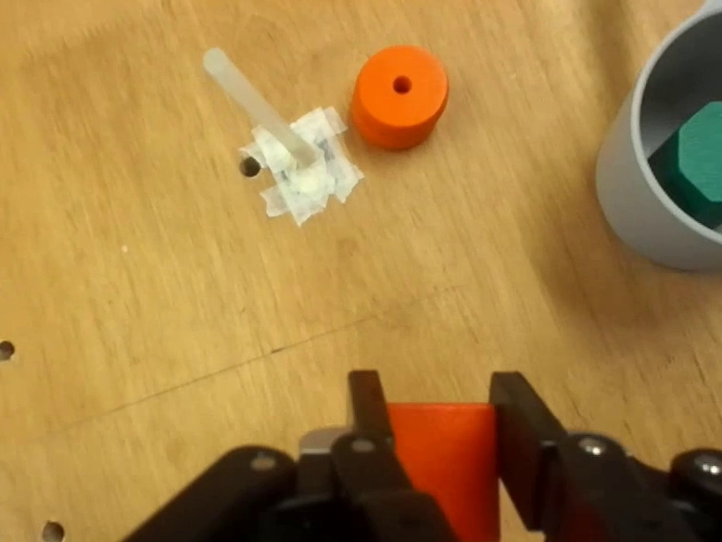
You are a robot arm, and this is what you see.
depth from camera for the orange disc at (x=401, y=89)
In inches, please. about 10.9 in
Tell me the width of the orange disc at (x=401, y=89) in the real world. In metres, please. about 0.036 m
